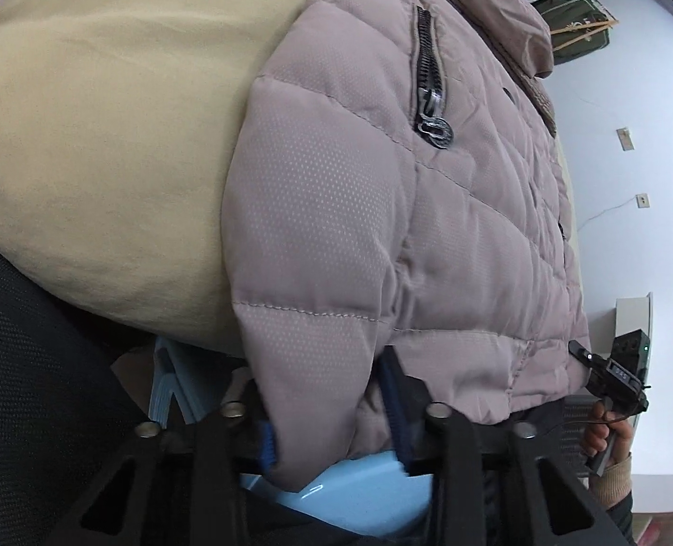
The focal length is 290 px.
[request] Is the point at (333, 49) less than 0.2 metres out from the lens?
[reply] Yes.
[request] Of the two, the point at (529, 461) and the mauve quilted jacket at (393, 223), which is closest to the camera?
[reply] The point at (529, 461).
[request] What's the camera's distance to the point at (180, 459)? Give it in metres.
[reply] 0.061 metres.
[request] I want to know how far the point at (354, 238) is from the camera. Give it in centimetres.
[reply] 9.4 centimetres.
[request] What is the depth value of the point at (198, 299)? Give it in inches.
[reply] 3.8 inches.
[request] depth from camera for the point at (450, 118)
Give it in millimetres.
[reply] 144 millimetres.
